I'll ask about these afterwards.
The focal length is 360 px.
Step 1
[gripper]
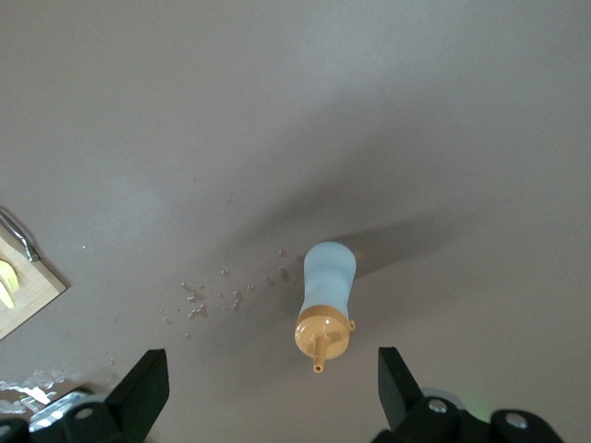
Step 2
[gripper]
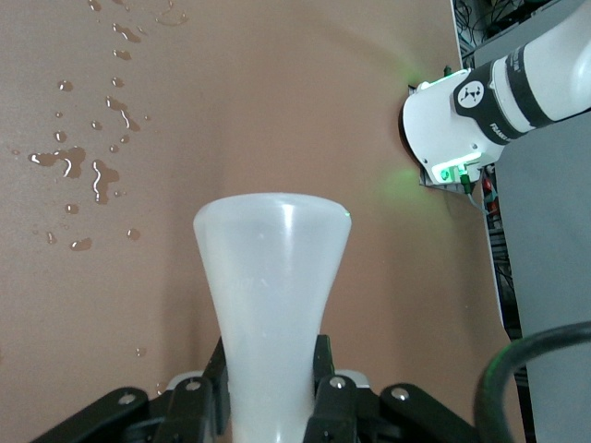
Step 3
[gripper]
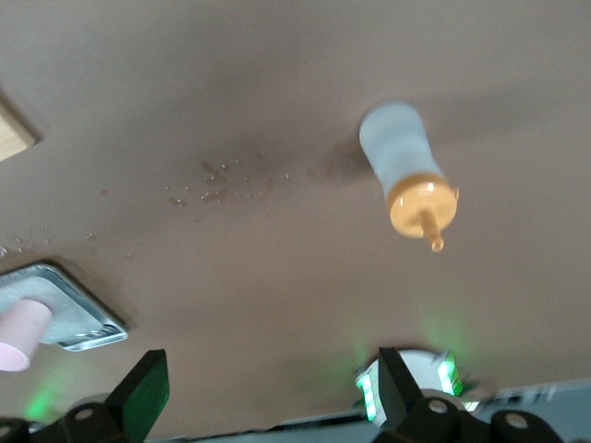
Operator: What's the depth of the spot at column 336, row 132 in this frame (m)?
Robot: 0.415 metres.
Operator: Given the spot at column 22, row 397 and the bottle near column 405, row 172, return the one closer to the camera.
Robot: The bottle near column 405, row 172.
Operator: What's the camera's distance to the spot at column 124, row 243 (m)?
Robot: 0.533 metres.
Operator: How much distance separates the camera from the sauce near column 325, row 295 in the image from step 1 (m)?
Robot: 0.374 metres.
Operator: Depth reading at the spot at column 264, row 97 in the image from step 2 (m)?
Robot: 0.435 metres.
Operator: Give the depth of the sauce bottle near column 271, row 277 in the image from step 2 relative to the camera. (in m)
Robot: 0.127 metres.
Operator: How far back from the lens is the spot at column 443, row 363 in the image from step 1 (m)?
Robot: 0.527 metres.
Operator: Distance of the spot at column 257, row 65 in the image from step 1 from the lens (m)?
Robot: 0.415 metres.
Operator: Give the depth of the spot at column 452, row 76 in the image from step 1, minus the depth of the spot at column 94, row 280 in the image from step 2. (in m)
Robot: 0.098 metres.
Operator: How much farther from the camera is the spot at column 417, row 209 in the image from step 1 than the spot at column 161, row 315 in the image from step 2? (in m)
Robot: 0.131 metres.
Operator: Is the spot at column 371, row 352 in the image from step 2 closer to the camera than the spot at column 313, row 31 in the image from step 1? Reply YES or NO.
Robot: NO.
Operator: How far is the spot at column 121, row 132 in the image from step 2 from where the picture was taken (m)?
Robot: 0.328 metres.
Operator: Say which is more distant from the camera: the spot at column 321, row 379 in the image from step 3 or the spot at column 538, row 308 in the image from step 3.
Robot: The spot at column 321, row 379 in the image from step 3.
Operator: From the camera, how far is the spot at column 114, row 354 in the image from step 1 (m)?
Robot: 0.615 metres.
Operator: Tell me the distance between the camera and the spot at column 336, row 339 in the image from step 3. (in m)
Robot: 0.671 metres.
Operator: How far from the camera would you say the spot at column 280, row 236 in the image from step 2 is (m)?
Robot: 0.128 metres.
